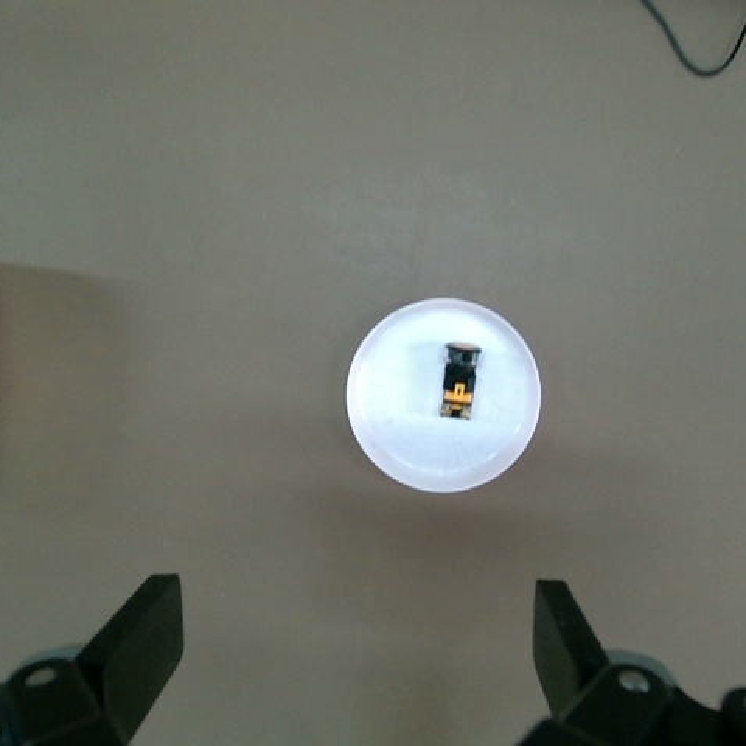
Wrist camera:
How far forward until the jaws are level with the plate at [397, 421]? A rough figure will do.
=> 43 centimeters.
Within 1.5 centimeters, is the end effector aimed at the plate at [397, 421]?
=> No.
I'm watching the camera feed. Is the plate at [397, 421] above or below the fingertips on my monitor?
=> Above.
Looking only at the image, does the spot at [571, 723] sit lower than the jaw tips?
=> Yes.
